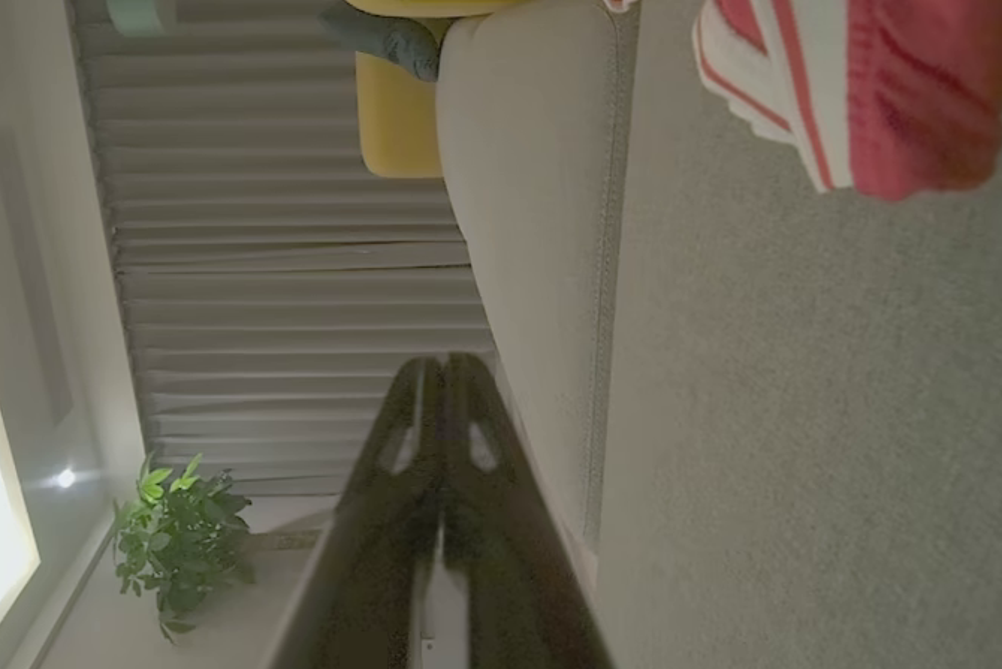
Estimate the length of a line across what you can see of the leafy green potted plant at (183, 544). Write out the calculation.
True size ≈ 73.7 cm
Opposite edges: (179, 476), (189, 628)
Apparent size = √((189 - 179)² + (628 - 476)²) = 152 px
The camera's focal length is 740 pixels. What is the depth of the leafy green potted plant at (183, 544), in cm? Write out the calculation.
Depth = focal length · true size / apparent size = 740 · 73.7 / 152 = 358.8 cm
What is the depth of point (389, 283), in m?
4.00
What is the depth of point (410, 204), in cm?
385.1
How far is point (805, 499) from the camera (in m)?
0.22
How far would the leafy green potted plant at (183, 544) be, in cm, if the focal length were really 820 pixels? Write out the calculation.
Depth = focal length · true size / apparent size = 820 · 73.7 / 152 = 397.6 cm
